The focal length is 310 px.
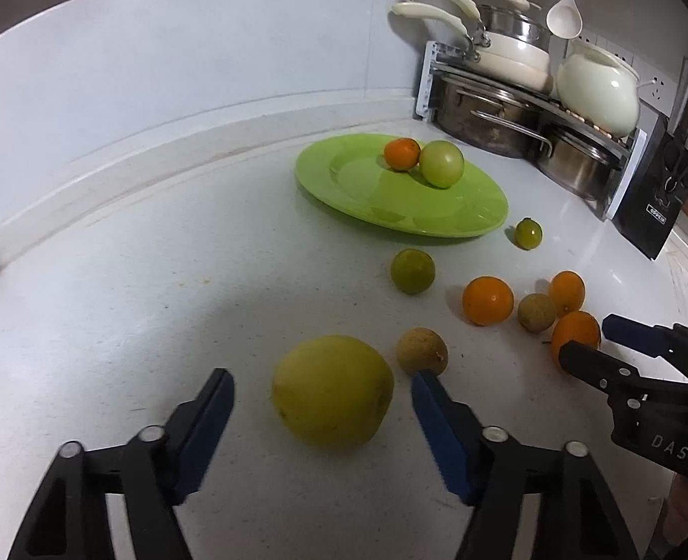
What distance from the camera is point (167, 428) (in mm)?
68

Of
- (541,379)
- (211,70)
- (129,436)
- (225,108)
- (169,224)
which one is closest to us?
(129,436)

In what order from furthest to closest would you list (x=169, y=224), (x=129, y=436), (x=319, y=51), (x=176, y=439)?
(x=319, y=51)
(x=169, y=224)
(x=129, y=436)
(x=176, y=439)

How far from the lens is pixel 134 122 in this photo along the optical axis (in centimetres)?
24.6

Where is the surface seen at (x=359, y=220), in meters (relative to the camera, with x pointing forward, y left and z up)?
(0.260, -0.014, 0.051)

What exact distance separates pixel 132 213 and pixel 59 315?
5.27 inches

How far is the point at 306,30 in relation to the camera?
1.023 ft

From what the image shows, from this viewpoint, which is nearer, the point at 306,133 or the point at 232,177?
the point at 232,177

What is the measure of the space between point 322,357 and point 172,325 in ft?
0.360

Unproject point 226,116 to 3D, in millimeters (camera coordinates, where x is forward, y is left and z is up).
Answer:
(322, 141, 203)

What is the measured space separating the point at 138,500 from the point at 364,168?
33.7 centimetres

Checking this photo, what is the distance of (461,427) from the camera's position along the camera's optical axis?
0.249 ft

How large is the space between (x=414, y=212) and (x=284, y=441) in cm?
21.7

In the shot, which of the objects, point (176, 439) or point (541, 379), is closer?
point (176, 439)

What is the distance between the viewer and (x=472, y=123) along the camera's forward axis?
1.447 feet

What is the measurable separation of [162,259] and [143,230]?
2.16 inches

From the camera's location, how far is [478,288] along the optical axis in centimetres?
17.7

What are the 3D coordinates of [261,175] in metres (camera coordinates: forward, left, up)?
(0.309, 0.087, 0.113)

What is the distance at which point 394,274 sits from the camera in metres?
0.197

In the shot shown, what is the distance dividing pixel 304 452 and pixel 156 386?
0.087m

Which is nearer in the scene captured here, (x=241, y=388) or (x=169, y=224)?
(x=241, y=388)

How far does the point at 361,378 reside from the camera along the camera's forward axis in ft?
0.363

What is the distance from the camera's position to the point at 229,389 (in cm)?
9.8
